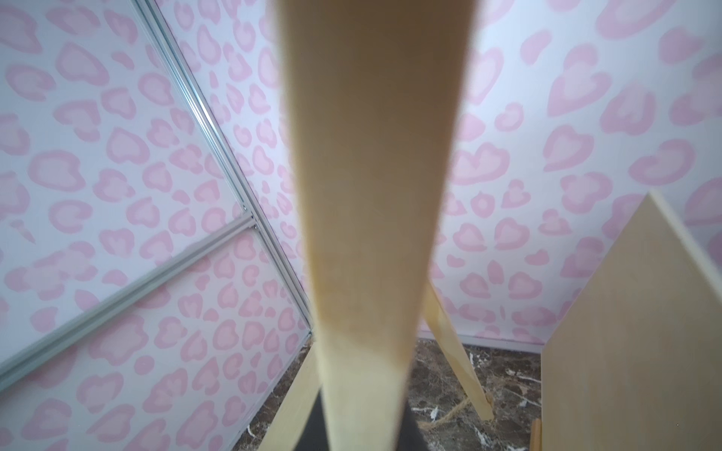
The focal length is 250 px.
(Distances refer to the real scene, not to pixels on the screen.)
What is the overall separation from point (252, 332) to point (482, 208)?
67.4 centimetres

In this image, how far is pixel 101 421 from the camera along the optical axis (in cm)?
47.1

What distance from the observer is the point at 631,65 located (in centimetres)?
31.0

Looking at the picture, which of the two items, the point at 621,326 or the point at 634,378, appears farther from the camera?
the point at 621,326

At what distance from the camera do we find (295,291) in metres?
0.83

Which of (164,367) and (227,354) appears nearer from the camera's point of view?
(164,367)

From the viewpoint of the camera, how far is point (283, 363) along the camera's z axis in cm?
80.1

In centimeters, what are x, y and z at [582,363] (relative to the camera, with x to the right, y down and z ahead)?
(27.7, 15.7, 31.1)

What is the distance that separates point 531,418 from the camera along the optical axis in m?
0.42

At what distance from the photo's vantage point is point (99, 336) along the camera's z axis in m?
0.48

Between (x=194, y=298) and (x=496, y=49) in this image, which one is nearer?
(x=496, y=49)

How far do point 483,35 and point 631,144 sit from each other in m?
0.24

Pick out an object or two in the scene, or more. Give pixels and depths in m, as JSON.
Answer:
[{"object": "thin wooden board", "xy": [632, 332], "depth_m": 0.249}]

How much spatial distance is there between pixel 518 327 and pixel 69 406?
2.821 ft

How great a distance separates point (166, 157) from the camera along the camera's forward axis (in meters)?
0.59

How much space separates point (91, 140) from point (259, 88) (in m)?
0.34

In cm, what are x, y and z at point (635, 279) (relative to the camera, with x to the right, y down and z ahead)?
(29.0, 5.1, 26.3)

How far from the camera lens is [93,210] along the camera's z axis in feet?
1.61
